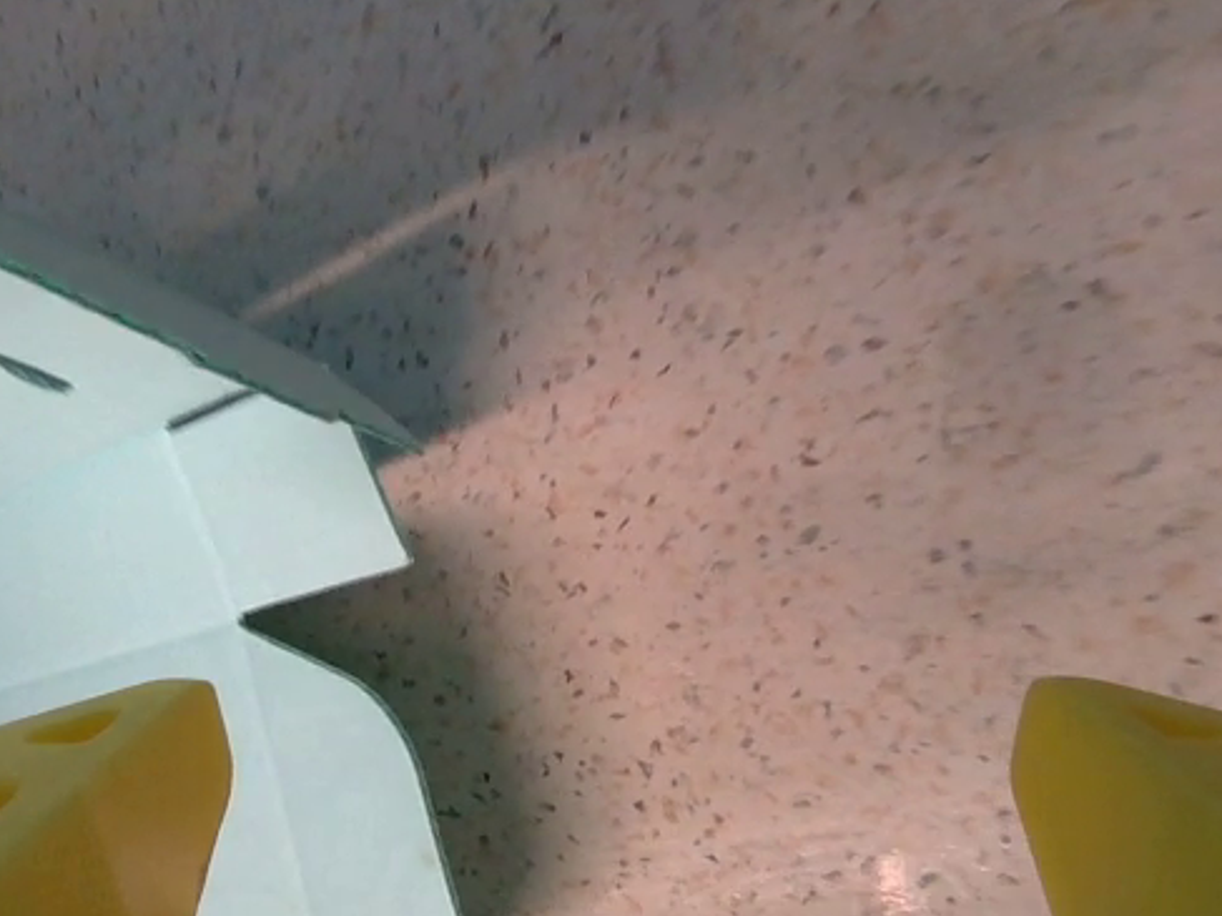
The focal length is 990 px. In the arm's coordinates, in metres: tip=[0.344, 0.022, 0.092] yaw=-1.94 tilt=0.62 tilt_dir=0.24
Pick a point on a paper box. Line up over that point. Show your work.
Paper box: pixel (61, 468)
Spot straight below the gripper: (797, 582)
Error right in the image ≈ -0.143 m
Error up in the image ≈ 0.018 m
Image right, in the arm's axes = (cos(yaw), sin(yaw)) = (cos(-1.94), sin(-1.94)) = (-0.361, -0.933)
Image up, in the arm's axes = (-sin(yaw), cos(yaw)) = (0.933, -0.361)
Move = error right × image right + error up × image up = -0.143 × (-0.361, -0.933) + 0.018 × (0.933, -0.361) = (0.068, 0.127) m
New position = tip + move = (0.344, 0.022) + (0.068, 0.127) = (0.412, 0.149) m
Length of the move = √(0.068² + 0.127²) = 0.144 m
Lined up before moving (within 0.02 m)? 0.144 ≥ 0.02, so no
